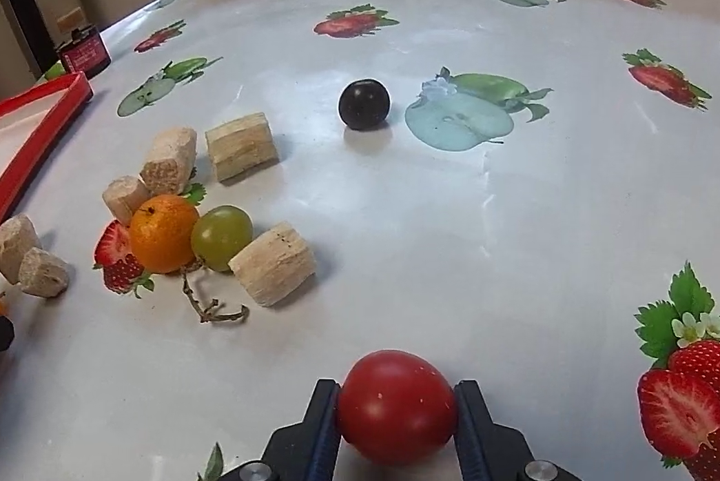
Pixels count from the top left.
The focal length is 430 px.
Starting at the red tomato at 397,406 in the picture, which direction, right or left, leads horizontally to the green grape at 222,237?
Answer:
Left
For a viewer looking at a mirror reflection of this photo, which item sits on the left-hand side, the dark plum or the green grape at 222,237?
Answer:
The dark plum
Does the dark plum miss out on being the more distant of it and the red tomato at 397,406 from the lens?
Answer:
No
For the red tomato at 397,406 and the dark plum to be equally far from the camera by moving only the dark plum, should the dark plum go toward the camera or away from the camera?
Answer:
Toward the camera
